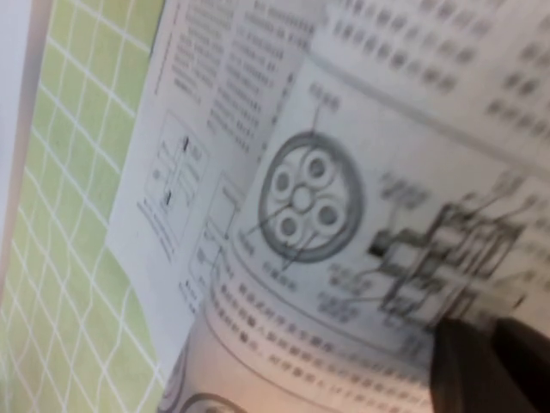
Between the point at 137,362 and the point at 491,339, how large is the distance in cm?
25.8

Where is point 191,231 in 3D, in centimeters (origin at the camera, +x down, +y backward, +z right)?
(0.7, -27.2, -4.3)

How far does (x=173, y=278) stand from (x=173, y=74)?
11.2 centimetres

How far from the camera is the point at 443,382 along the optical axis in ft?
0.352

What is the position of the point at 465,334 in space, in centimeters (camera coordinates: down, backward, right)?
(2.3, -10.6, 3.9)

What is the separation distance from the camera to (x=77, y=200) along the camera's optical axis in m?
0.403

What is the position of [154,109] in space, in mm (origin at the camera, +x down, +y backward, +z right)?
(-63, -307, -70)

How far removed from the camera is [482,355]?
0.098 m

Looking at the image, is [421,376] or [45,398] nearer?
[421,376]

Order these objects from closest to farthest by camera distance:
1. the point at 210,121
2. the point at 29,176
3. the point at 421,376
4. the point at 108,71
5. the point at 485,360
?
the point at 485,360, the point at 421,376, the point at 210,121, the point at 108,71, the point at 29,176

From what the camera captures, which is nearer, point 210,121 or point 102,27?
point 210,121

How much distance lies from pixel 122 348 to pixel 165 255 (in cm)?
9.0

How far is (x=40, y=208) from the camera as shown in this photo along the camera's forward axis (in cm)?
47.1

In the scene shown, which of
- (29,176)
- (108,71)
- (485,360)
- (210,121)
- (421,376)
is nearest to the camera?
(485,360)

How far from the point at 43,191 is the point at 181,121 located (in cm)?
24.1

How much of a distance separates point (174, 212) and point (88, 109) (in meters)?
0.151

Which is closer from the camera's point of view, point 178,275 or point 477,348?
point 477,348

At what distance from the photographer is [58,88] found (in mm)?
436

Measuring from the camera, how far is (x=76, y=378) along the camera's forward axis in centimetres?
40.2

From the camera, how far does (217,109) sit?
0.254m

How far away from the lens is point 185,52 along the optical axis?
27.8 centimetres

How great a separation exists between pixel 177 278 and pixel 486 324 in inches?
7.34

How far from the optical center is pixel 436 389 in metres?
0.114
